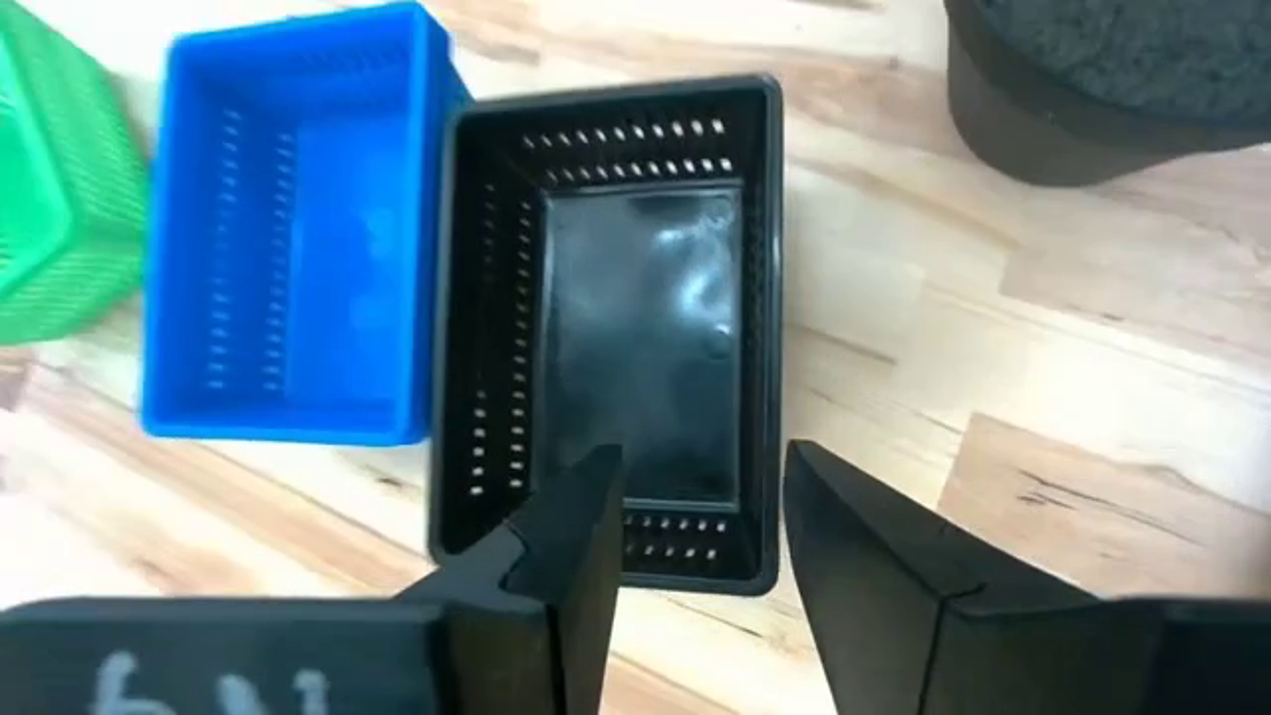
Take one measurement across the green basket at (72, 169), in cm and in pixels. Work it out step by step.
Real size ≈ 15.6 cm
Edge pixels: (73, 46), (73, 332)
Size in the image = 332 − 46 = 286 px
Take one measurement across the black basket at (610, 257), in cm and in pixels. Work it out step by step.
Real size ≈ 11.3 cm
Edge pixels: (439, 329), (779, 336)
Size in the image = √((779 − 439)² + (336 − 329)²) = 340 px
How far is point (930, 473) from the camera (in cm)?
23.9
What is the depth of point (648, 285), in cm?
26.5
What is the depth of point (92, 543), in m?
0.35
